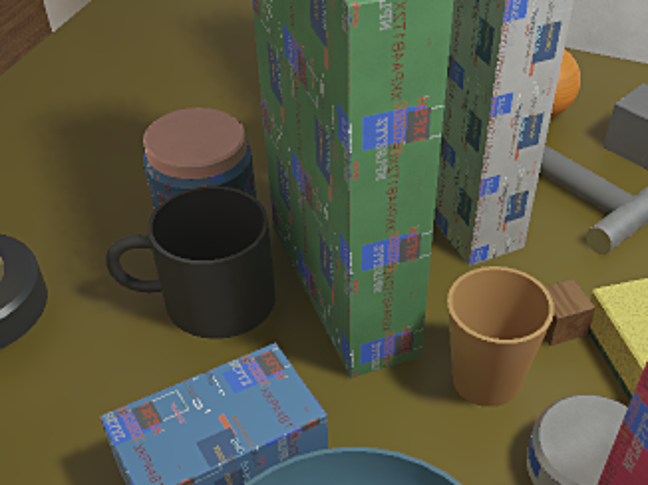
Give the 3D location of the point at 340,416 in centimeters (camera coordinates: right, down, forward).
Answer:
(1.2, 12.6, 60.5)

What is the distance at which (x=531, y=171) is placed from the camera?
26.67 inches

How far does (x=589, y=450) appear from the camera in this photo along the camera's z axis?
53.5cm

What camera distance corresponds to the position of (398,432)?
0.59 m

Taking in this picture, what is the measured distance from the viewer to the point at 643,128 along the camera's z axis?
2.617 ft

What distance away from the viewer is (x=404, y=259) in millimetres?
568

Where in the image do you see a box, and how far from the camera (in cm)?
[211, 440], 52.0 cm

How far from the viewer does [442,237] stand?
74.8 centimetres

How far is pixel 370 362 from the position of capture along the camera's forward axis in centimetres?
62.7

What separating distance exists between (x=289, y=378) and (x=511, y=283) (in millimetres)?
174

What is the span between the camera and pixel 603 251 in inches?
28.41

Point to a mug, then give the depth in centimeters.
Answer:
(207, 287), 62.8 centimeters

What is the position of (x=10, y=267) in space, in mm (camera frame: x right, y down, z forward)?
(-239, 21, 680)
